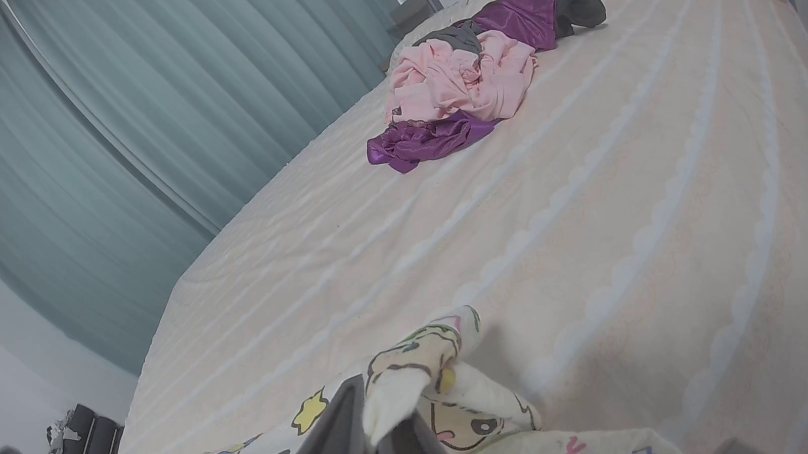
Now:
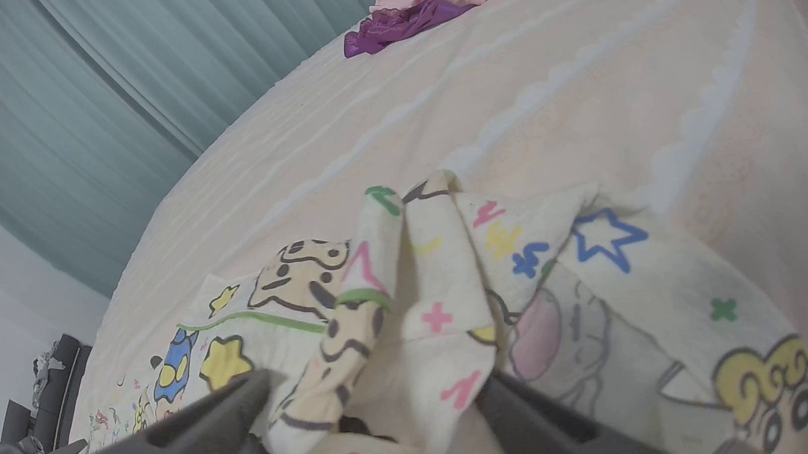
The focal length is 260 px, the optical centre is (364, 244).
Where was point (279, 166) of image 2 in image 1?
[340, 321]
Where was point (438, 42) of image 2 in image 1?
[481, 181]
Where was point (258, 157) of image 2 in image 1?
[303, 289]
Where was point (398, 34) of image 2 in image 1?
[430, 153]
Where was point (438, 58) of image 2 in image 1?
[491, 212]
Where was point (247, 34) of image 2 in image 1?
[255, 112]
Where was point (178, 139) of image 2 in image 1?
[191, 215]
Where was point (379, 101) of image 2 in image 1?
[440, 267]
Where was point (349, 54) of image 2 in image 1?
[373, 160]
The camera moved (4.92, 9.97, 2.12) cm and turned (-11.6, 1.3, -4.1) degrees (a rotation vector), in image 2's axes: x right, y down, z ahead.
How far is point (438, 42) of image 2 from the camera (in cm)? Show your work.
Same point in image 1: (481, 181)
Lens distortion: too large to triangulate
Depth by eye ≈ 22.2 cm
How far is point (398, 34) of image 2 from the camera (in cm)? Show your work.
Same point in image 1: (430, 153)
Lens distortion: too large to triangulate
Depth by eye ≈ 29.5 cm
